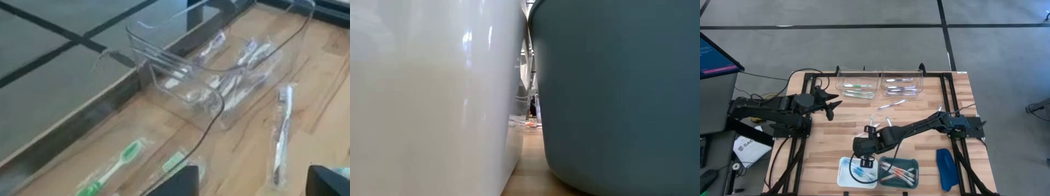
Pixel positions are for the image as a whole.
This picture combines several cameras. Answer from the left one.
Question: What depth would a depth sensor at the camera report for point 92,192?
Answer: Approximately 390 mm.

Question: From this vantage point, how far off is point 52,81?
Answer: Approximately 2089 mm.

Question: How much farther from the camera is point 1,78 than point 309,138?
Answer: Approximately 1680 mm.

